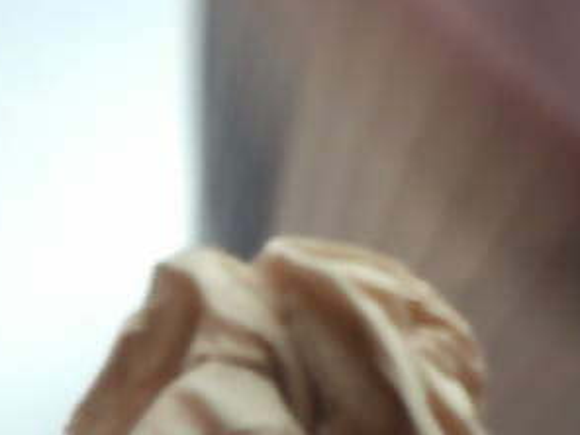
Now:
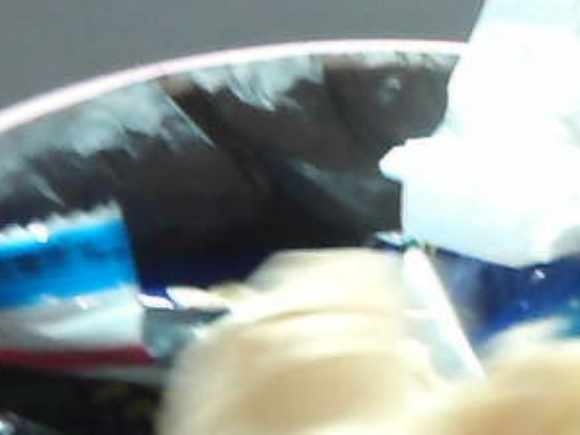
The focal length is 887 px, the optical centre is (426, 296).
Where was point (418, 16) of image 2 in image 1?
out of view
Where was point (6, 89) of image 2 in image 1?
out of view
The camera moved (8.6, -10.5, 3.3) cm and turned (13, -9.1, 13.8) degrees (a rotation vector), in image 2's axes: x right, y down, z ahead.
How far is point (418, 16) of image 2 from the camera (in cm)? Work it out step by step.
In image 1: out of view, so can't triangulate
Estimated depth ≈ 60.0 cm
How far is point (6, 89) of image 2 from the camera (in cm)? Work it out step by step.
In image 1: out of view, so can't triangulate
Estimated depth ≈ 47.9 cm
